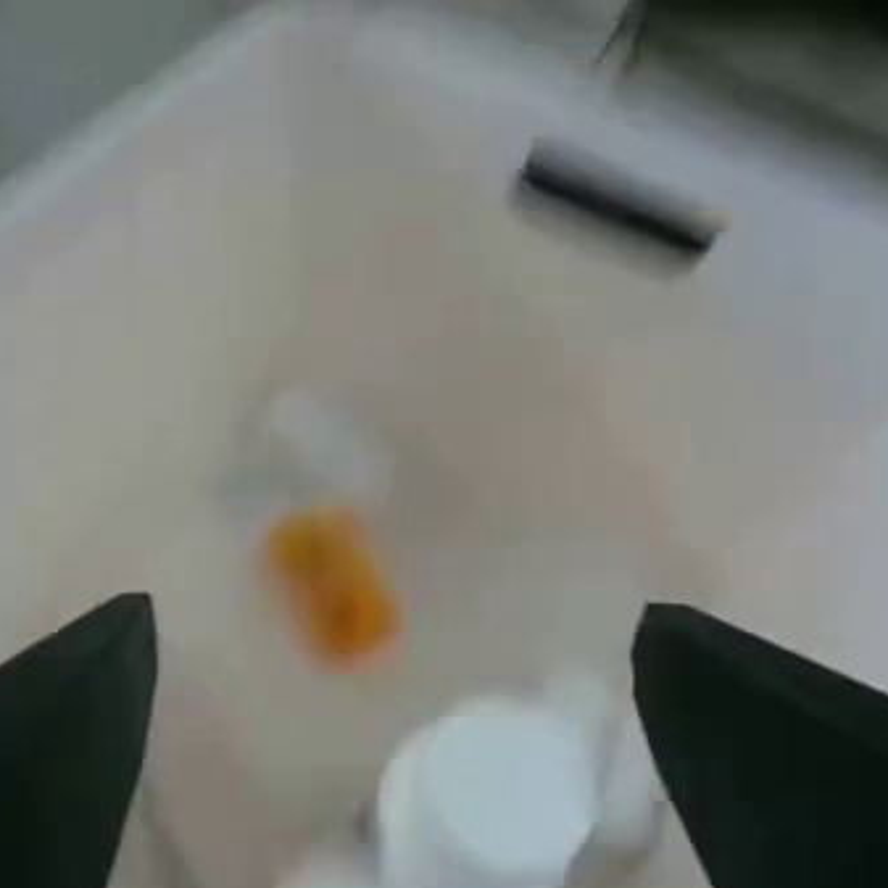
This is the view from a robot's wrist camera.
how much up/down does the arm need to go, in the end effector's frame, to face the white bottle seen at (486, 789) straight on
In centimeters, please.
Looking through the wrist camera, the vertical separation between the gripper's forward line and the white bottle seen at (486, 789) is 10.5 centimeters down.
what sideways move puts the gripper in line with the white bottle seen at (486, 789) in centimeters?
With respect to the gripper tips, the lateral displacement of the white bottle seen at (486, 789) is 3.6 centimeters to the right.
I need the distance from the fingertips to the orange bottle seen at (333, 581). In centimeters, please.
The gap between the jaw tips and the orange bottle seen at (333, 581) is about 28.7 centimeters.
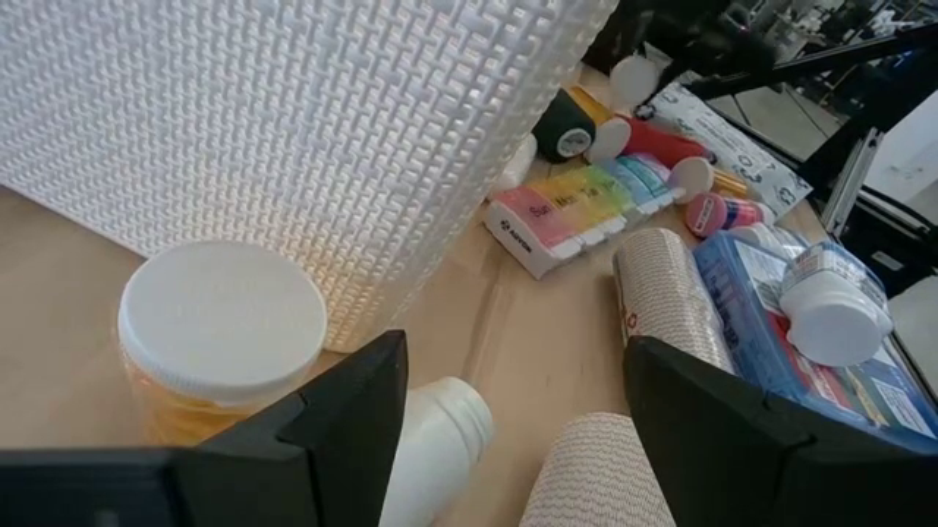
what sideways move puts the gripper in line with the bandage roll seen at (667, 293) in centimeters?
With respect to the gripper tips, the lateral displacement of the bandage roll seen at (667, 293) is 9.8 centimeters to the right.
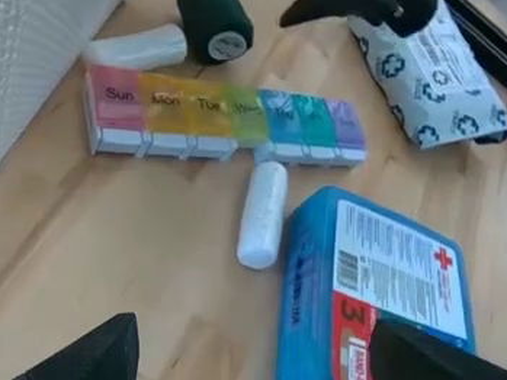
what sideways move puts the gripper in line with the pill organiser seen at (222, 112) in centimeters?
With respect to the gripper tips, the lateral displacement of the pill organiser seen at (222, 112) is 0.3 centimeters to the left.
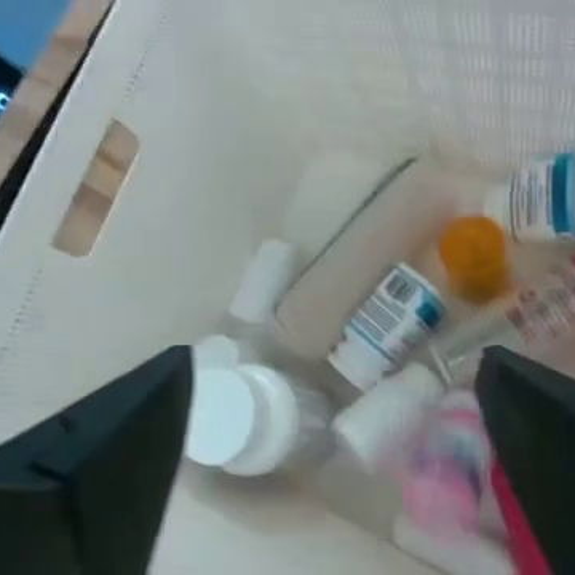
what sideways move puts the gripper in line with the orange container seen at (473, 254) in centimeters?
With respect to the gripper tips, the lateral displacement of the orange container is 9.9 centimeters to the right.
